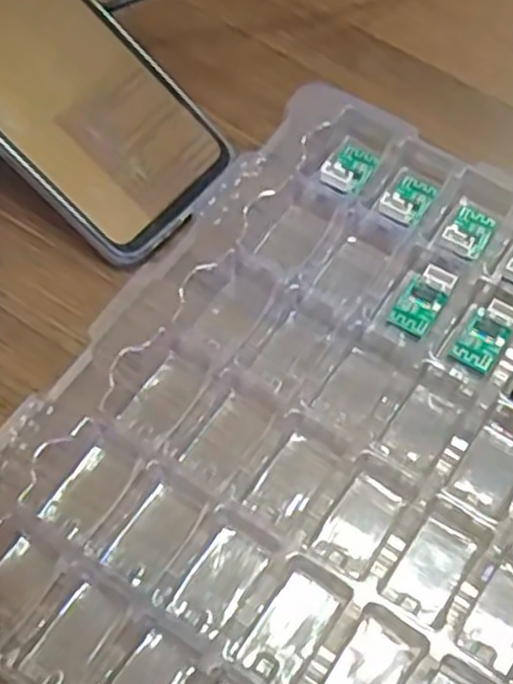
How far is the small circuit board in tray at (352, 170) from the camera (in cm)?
35.0
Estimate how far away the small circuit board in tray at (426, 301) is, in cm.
32.4
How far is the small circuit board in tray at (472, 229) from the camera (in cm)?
33.8
